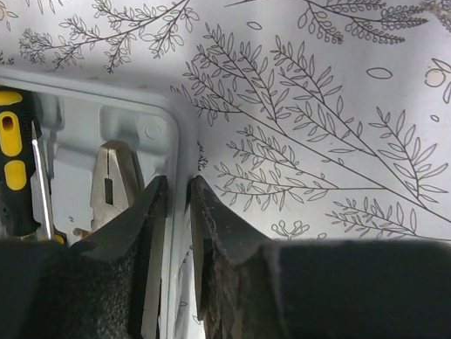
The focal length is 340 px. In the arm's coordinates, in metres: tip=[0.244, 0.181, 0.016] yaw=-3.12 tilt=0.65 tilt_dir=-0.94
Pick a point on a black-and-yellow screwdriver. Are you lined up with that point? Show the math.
Black-and-yellow screwdriver: pixel (7, 115)
Where the gripper would land if it went straight down: (178, 183)
Gap right in the image ≈ -0.085 m
Gap up in the image ≈ 0.024 m
Image right, in the arm's axes = (cos(yaw), sin(yaw)) = (cos(-3.12), sin(-3.12)) = (-1.000, -0.022)
Image up, in the arm's axes = (-sin(yaw), cos(yaw)) = (0.022, -1.000)
Move = gap right × image right + gap up × image up = -0.085 × (-1.000, -0.022) + 0.024 × (0.022, -1.000) = (0.086, -0.022) m
New position = tip + move = (0.244, 0.181) + (0.086, -0.022) = (0.330, 0.159) m
Distance to move = √(0.086² + (-0.022)²) = 0.089 m
Lined up (within 0.02 m)? 0.089 ≥ 0.02, so no
